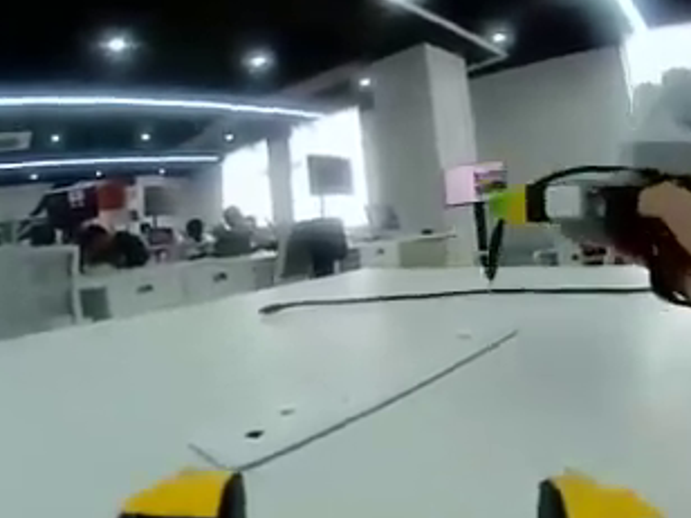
In this image, the depth of the spot at pixel <470, 128> is roughly 14.4 feet.
Seen from the camera, of the spot at pixel <591, 126> and the spot at pixel <268, 209> the further one is the spot at pixel <268, 209>.
Going straight from the spot at pixel <268, 209> to the spot at pixel <591, 126> covers 13.3 feet.
Judging by eye, the spot at pixel <647, 308> is 1.4 feet from the camera.
The spot at pixel <234, 66> appears at a camera distance of 15.2 feet.
